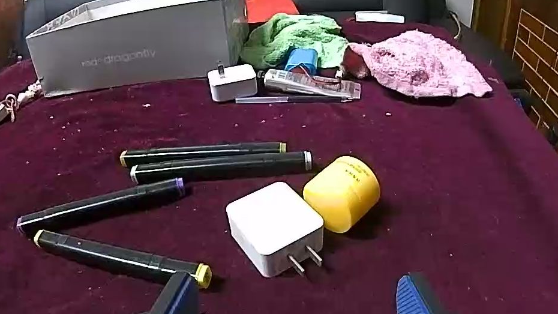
the silver box vs the white charger plug nearer camera	the white charger plug
the yellow round container vs the small white adapter nearer camera	the yellow round container
the yellow round container width across	4.2 centimetres
